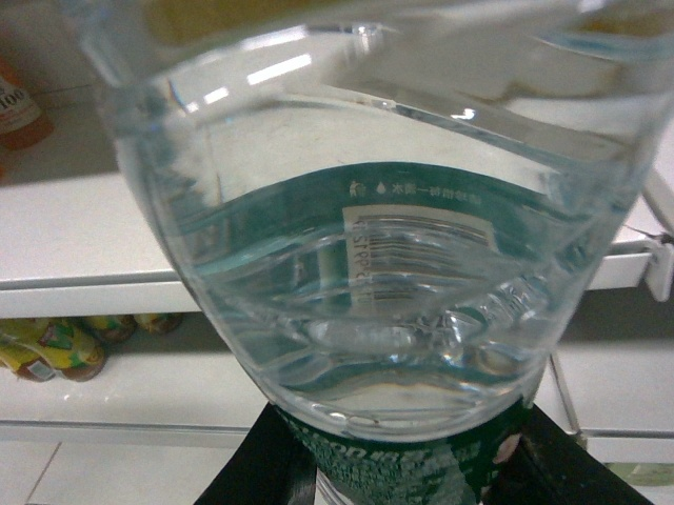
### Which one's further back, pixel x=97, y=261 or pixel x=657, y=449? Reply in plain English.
That would be pixel x=657, y=449.

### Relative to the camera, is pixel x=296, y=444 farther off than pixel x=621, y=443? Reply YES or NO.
NO

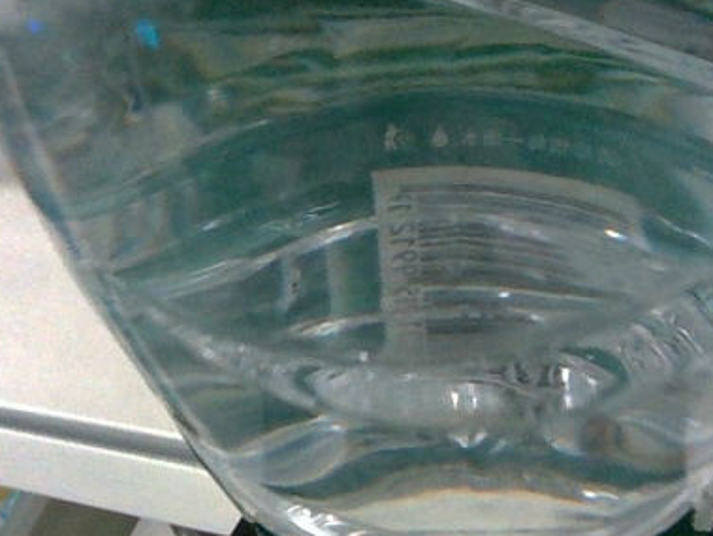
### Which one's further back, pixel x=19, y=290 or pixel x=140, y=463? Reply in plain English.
That would be pixel x=19, y=290.

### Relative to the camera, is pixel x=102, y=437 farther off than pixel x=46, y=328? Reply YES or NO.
NO

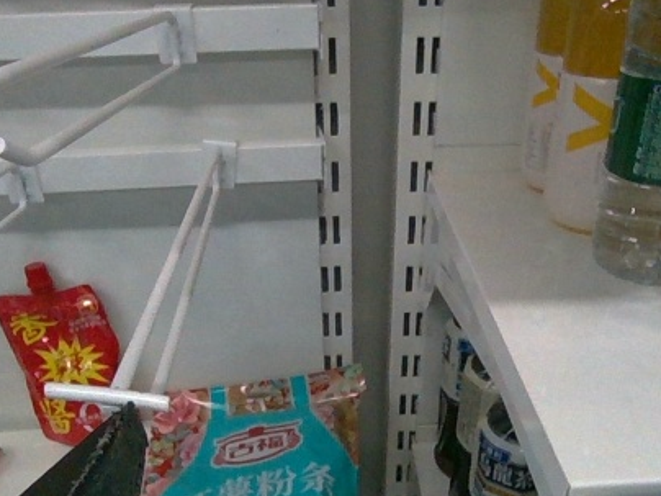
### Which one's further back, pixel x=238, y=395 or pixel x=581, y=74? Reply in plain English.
That would be pixel x=238, y=395.

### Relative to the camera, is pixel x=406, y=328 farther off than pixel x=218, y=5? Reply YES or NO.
YES

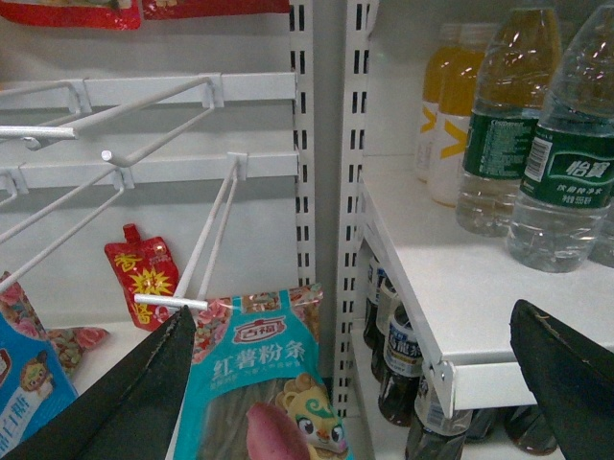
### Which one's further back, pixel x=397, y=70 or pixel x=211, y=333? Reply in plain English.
That would be pixel x=211, y=333.

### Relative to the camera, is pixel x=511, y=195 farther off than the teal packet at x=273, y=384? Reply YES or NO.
NO

